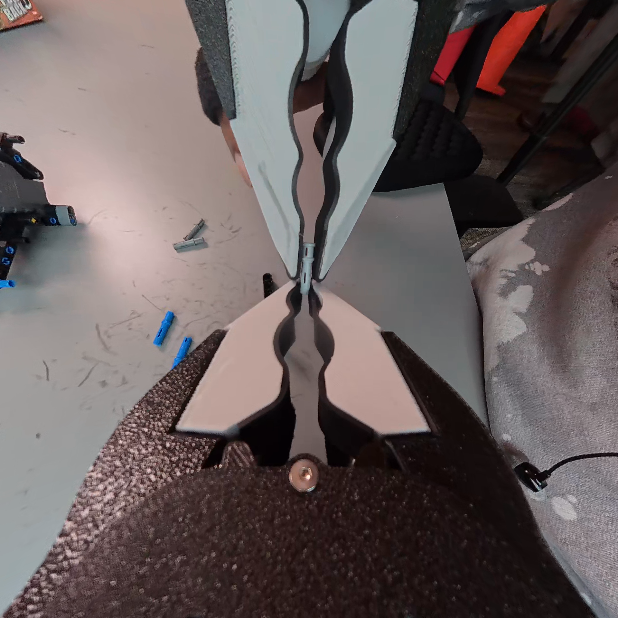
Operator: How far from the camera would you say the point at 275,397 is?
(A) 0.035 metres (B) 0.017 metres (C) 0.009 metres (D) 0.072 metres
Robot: D
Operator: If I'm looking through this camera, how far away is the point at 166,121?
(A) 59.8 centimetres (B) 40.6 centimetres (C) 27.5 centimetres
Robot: C
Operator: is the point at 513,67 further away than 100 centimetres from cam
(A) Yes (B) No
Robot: A
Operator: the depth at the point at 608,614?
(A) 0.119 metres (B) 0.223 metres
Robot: A
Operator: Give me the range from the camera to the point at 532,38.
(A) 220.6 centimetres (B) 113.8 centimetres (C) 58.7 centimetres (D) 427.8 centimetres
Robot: A
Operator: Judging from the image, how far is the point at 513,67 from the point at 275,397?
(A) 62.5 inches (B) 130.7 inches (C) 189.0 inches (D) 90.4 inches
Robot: B
